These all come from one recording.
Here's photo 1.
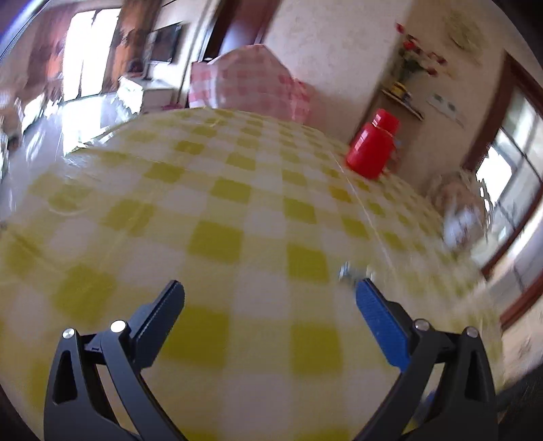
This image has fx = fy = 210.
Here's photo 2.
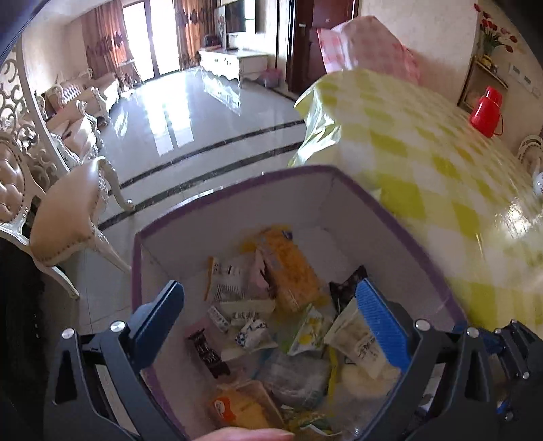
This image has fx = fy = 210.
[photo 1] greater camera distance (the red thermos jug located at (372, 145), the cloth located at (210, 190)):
the red thermos jug
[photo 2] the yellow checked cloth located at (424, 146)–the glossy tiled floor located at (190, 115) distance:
2.290 metres
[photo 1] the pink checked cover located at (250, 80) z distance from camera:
0.971 metres
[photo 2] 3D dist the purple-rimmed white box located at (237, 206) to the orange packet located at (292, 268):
0.097 metres
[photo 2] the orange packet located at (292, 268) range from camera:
0.245 metres
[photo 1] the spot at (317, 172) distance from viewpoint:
0.504 metres
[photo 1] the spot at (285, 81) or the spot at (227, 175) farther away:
the spot at (285, 81)
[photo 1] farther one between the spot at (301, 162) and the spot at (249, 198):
the spot at (301, 162)
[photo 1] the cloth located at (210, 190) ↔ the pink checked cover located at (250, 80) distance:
1.003 metres
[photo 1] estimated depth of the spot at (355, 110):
1.074 metres
